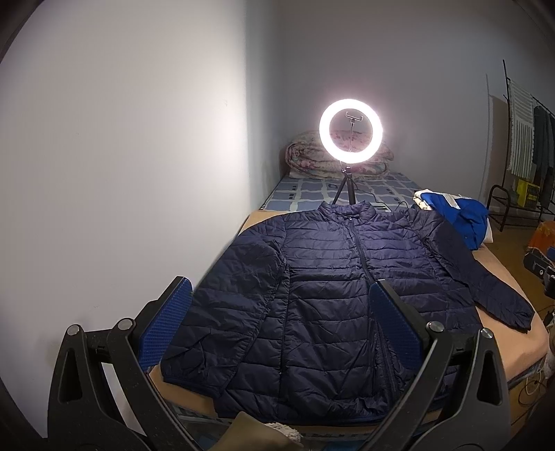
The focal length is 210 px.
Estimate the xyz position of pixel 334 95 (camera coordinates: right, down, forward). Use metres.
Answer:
(0.465, -1.026, 1.507)

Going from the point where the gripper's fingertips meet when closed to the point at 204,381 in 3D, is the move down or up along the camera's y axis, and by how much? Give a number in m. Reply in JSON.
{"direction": "down", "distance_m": 0.212}

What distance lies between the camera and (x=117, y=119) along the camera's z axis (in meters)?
0.221

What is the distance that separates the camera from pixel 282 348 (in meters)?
0.325

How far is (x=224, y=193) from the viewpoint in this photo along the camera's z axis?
62.3cm

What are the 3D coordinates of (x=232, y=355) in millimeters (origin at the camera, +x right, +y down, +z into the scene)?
(-75, 223, 298)

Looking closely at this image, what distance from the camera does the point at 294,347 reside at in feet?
1.060

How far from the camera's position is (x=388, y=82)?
53.78 inches

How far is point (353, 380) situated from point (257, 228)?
0.560 metres

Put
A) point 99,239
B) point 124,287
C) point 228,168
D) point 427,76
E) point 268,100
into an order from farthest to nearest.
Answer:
point 427,76, point 268,100, point 228,168, point 124,287, point 99,239

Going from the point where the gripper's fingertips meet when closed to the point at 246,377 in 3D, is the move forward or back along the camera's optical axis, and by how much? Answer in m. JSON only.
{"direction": "forward", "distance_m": 0.134}

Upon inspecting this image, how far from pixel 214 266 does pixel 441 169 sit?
6.939 ft

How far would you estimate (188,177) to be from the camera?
17.08 inches

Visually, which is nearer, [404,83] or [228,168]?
[228,168]

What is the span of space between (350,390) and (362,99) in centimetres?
186.9

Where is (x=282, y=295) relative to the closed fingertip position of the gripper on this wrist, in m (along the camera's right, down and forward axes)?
(0.010, 0.127, 0.315)

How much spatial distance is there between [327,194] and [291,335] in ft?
2.830

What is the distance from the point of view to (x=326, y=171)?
1.372 meters

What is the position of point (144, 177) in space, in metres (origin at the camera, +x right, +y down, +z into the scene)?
(-0.223, -0.072, 0.304)

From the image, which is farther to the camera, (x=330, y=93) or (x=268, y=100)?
(x=330, y=93)

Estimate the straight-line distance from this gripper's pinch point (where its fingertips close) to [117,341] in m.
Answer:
0.098

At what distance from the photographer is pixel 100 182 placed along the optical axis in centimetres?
21.4

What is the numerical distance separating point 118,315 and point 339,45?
2070 mm

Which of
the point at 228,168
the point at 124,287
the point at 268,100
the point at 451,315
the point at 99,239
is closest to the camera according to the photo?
the point at 99,239

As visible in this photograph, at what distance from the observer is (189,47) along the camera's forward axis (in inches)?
13.07

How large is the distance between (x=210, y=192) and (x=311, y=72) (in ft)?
5.008

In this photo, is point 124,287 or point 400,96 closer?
point 124,287
